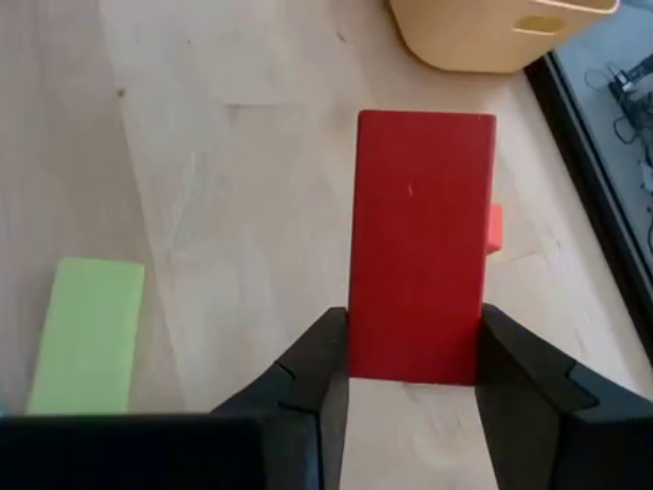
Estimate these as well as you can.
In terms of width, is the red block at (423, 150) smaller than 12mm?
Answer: No
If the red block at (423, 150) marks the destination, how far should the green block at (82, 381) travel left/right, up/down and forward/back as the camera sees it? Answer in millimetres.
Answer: Right by 109mm, then up by 67mm, then back by 51mm
